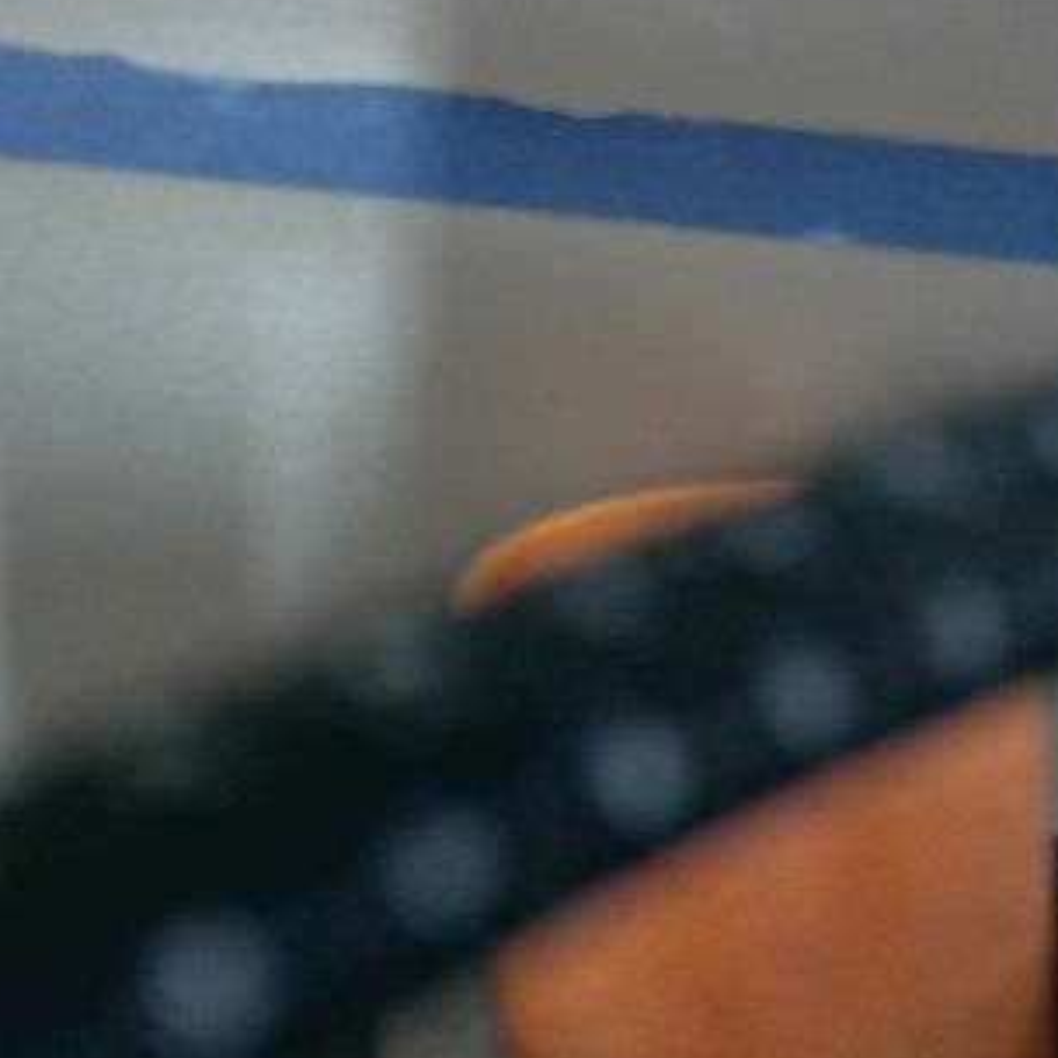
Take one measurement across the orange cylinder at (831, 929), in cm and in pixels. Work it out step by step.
Actual size ≈ 4.5 cm
Edge pixels: (537, 929), (1052, 929)
Size in pixels = 1052 - 537 = 515 px
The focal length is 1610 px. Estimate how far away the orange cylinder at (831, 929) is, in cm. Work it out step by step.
Distance from the camera = focal length * actual size / size in pixels = 1610 * 4.5 / 515 = 14.1 cm
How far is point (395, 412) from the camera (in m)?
0.151
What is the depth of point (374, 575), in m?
0.154
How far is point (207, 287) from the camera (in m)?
0.149
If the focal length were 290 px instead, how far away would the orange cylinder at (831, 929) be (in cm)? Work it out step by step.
Distance from the camera = focal length * actual size / size in pixels = 290 * 4.5 / 515 = 2.5 cm
